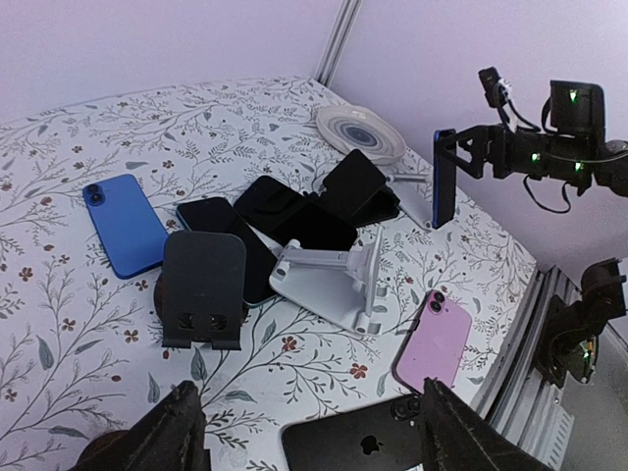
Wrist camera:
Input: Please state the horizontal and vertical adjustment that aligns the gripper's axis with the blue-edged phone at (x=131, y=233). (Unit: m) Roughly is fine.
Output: left by 0.19 / down by 0.05
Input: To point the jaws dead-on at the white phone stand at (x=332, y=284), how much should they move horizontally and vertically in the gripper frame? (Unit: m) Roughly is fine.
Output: right by 0.02 / down by 0.12
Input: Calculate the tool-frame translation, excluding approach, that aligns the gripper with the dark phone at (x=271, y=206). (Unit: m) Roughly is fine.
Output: left by 0.05 / down by 0.06
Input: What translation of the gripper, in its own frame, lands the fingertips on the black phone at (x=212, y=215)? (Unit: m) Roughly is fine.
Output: left by 0.11 / down by 0.05 / forward by 0.27
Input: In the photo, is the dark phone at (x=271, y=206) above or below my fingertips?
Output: above
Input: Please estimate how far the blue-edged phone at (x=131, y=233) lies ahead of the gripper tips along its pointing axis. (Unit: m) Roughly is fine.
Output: 0.23
